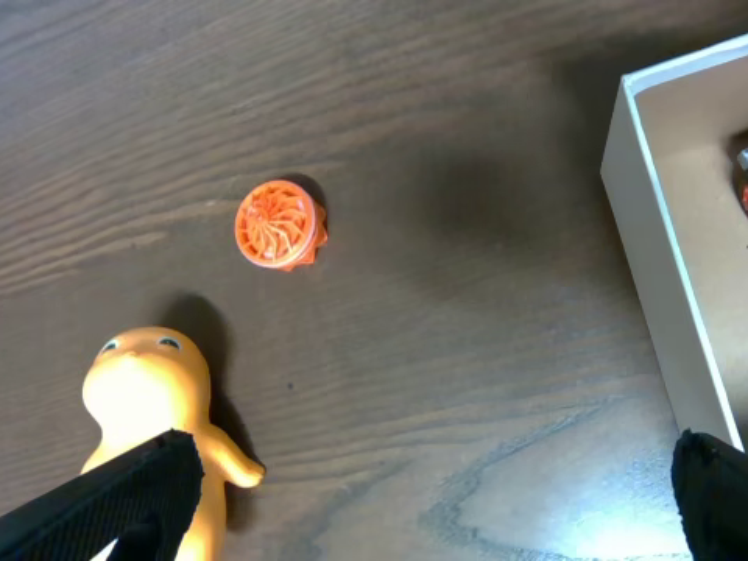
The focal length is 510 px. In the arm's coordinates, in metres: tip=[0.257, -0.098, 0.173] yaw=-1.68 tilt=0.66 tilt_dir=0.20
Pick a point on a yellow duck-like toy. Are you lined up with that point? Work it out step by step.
Yellow duck-like toy: pixel (148, 396)
Going straight down, the gripper lands at: (506, 400)
Error right in the picture ≈ -0.178 m
Error up in the picture ≈ 0.001 m
Picture right, in the arm's axes = (cos(yaw), sin(yaw)) = (cos(-1.68), sin(-1.68)) = (-0.109, -0.994)
Picture up, in the arm's axes = (-sin(yaw), cos(yaw)) = (0.994, -0.109)
Move = error right × picture right + error up × picture up = -0.178 × (-0.109, -0.994) + 0.001 × (0.994, -0.109) = (0.020, 0.177) m
Target = tip + move = (0.257, -0.098) + (0.020, 0.177) = (0.277, 0.079) m
Length of the move = √(0.020² + 0.177²) = 0.178 m
Lined up (within 0.02 m)? 0.178 ≥ 0.02, so no
